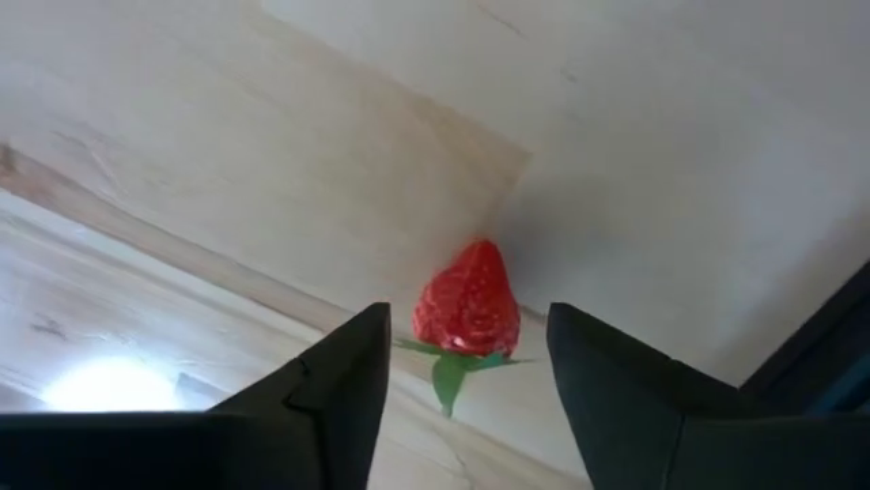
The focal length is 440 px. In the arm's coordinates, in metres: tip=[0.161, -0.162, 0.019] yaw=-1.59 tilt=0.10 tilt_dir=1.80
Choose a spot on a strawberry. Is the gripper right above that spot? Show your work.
Strawberry: pixel (468, 300)
Where the gripper would land: (479, 304)
Gap right in the image ~ -0.004 m
Gap up in the image ~ 0.001 m
Image right, in the arm's axes = (cos(yaw), sin(yaw)) = (cos(-1.59), sin(-1.59)) = (-0.019, -1.000)
Image up, in the arm's axes = (-sin(yaw), cos(yaw)) = (1.000, -0.019)
Move = gap right * image right + gap up * image up = -0.004 * (-0.019, -1.000) + 0.001 * (1.000, -0.019) = (0.001, 0.004) m
New position = tip + move = (0.161, -0.162) + (0.001, 0.004) = (0.162, -0.158) m
Distance to move = sqrt(0.001**2 + 0.004**2) = 0.004 m
Lined up (within 0.02 m)? 0.004 < 0.02, so yes
